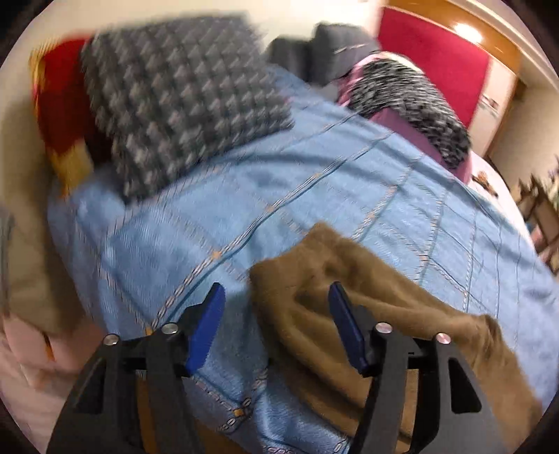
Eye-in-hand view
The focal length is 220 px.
In camera coordinates, the point at (305, 61) has a depth of 0.928 m.
From the lens, the point at (131, 140) is about 0.248 m away.
The real-world distance between the point at (305, 61) and the point at (153, 254) is approximately 1.244 m.
Of the point at (396, 137) and the point at (153, 254), the one sitting further away is the point at (396, 137).
Along the camera's viewing axis, the point at (237, 270) is 0.247 m out.
Relative to the camera, the point at (258, 295) sits at a depth of 0.202 m.
The distance between the camera and the point at (381, 192) comes out to 0.415 m.
The direct distance between the point at (381, 192) and the point at (258, 295) works out to 0.353 m.
